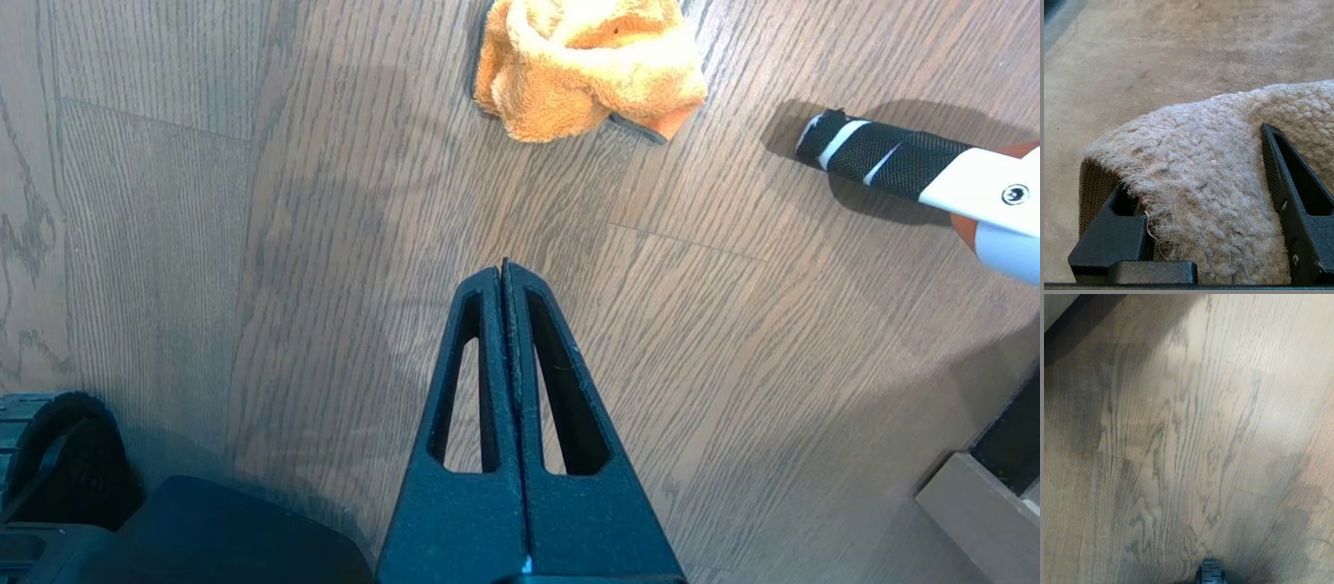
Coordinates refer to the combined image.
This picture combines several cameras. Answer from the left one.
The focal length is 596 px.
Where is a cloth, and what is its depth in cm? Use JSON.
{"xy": [588, 60], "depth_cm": 30.5}
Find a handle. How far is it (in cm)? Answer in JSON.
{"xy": [874, 154], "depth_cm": 31.5}
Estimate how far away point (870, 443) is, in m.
0.496
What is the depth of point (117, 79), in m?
0.394
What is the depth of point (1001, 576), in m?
0.444
